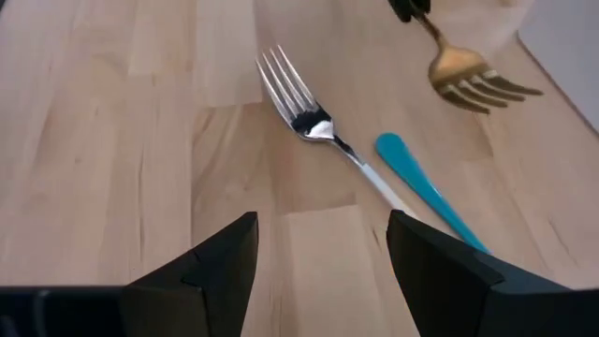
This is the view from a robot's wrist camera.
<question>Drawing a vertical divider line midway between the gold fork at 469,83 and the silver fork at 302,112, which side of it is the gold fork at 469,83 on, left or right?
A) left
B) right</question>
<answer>B</answer>
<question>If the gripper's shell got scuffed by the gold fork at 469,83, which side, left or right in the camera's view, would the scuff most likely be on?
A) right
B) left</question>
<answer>A</answer>
